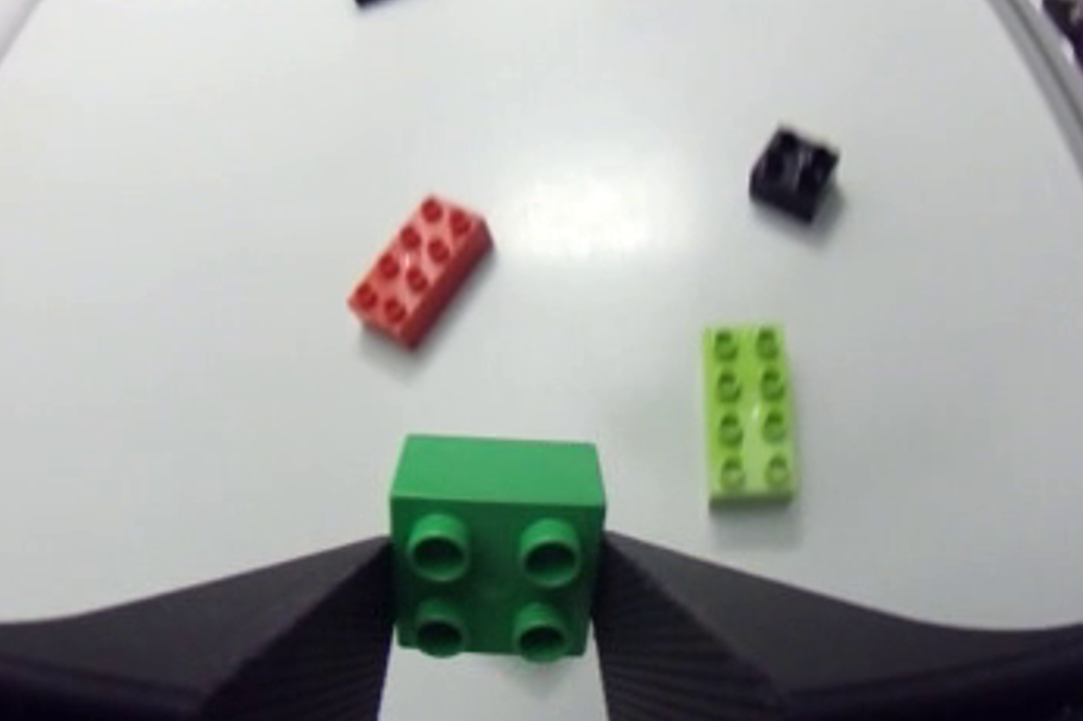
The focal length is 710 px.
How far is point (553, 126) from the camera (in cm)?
33.9
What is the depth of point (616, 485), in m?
0.259
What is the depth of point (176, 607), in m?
0.061
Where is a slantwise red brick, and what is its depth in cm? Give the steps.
Position in the image: (419, 269)
Opposite edges: (375, 332), (467, 209)
Size in pixels = √((467 − 375)² + (332 − 209)²) = 154 px
Real size ≈ 6.6 cm
Depth = focal length × real size / size in pixels = 710 × 6.6 / 154 = 30.4 cm
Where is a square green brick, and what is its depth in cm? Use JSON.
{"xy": [497, 547], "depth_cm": 10.1}
